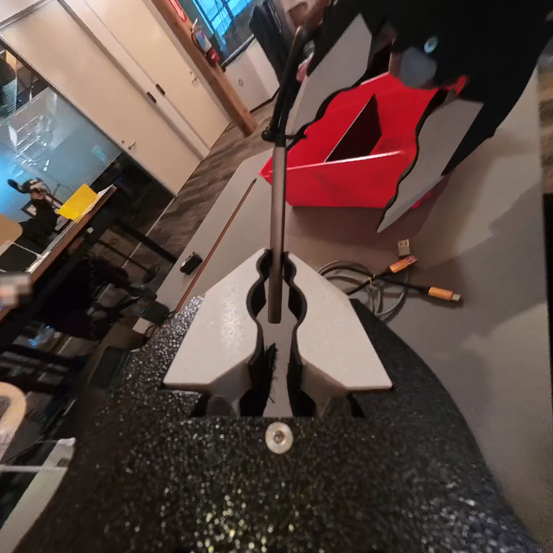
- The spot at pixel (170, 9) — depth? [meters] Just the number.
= 2.539
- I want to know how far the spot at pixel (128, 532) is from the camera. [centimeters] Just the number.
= 3.8
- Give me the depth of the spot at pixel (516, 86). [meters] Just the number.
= 0.120
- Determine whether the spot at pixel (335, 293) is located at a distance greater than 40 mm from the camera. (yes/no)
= yes
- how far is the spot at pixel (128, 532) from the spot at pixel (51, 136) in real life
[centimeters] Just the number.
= 434.1
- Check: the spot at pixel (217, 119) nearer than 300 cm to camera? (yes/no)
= no
